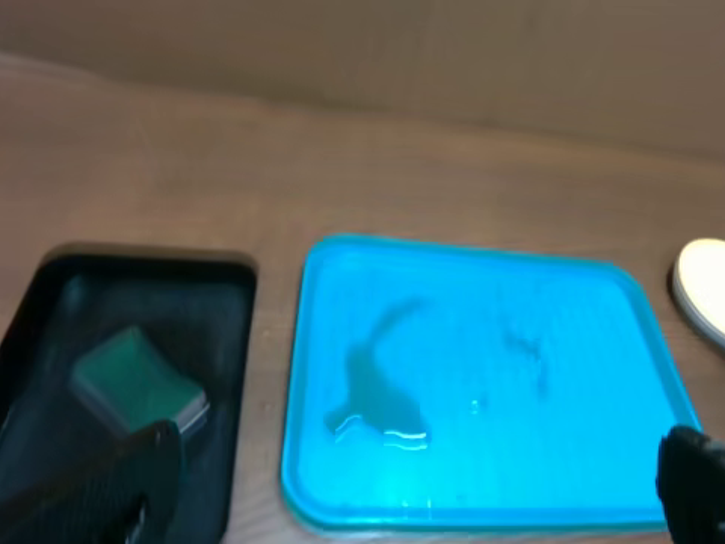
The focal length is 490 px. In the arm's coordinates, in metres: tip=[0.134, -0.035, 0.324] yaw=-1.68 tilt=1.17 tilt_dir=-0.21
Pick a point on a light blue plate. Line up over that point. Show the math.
Light blue plate: at (488, 399)
Where the gripper would land: below the picture
Gap right in the picture ~ 0.147 m
Gap up in the picture ~ 0.183 m
Picture right, in the arm's axes = (cos(yaw), sin(yaw)) = (cos(-1.68), sin(-1.68)) = (-0.109, -0.994)
Picture up, in the arm's axes = (-sin(yaw), cos(yaw)) = (0.994, -0.109)
Move = gap right * picture right + gap up * picture up = 0.147 * (-0.109, -0.994) + 0.183 * (0.994, -0.109) = (0.166, -0.166) m
Goal = tip + move = (0.134, -0.035) + (0.166, -0.166) = (0.300, -0.201) m
Distance to move = sqrt(0.166**2 + (-0.166)**2) = 0.235 m
Already lined up (within 0.02 m)? 0.235 >= 0.02, so no
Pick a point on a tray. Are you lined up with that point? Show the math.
Tray: at (153, 309)
Where the gripper would land: below the picture
Gap right in the picture ~ -0.182 m
Gap up in the picture ~ 0.238 m
Picture right, in the arm's axes = (cos(yaw), sin(yaw)) = (cos(-1.68), sin(-1.68)) = (-0.109, -0.994)
Picture up, in the arm's axes = (-sin(yaw), cos(yaw)) = (0.994, -0.109)
Move = gap right * picture right + gap up * picture up = -0.182 * (-0.109, -0.994) + 0.238 * (0.994, -0.109) = (0.256, 0.155) m
Goal = tip + move = (0.134, -0.035) + (0.256, 0.155) = (0.390, 0.120) m
Distance to move = sqrt(0.256**2 + 0.155**2) = 0.299 m
Lined up (within 0.02 m)? 0.299 >= 0.02, so no
